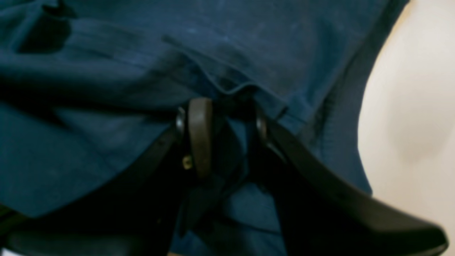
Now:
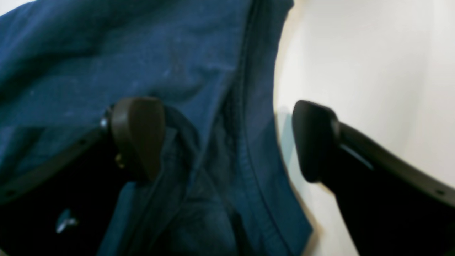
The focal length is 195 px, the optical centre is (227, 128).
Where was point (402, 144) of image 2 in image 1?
[445, 146]
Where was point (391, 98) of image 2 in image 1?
[449, 108]
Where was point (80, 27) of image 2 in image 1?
out of view
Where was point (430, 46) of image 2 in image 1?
out of view
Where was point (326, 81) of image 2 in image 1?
[409, 79]
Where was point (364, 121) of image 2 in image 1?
[425, 120]
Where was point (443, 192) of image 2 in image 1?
on the gripper
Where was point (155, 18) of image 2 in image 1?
out of view
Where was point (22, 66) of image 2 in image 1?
out of view
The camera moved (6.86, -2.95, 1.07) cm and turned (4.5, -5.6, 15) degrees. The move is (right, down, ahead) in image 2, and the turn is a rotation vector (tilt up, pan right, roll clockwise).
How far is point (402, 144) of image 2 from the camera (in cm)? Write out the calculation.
Same point in image 1: (445, 146)
Lens distortion: small
Corrected for the turn = (445, 146) rotated by (-4.5, 5.6, -15) degrees = (492, 97)
Shift in x = 492 − 402 = 90 px
Pixels from centre = 492 − 227 = 265 px
Depth = (focal length × move right − pixels from centre × move ahead) / shift = (195 × 6.86 − 265 × 1.07) / 90 = (1337.7 − 283.55) / 90 = 1054.15 / 90 = 11.7 cm
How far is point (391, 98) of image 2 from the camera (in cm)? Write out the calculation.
Same point in image 1: (449, 108)
Lens distortion: too large to triangulate
Estimated depth ≈ 11.4 cm
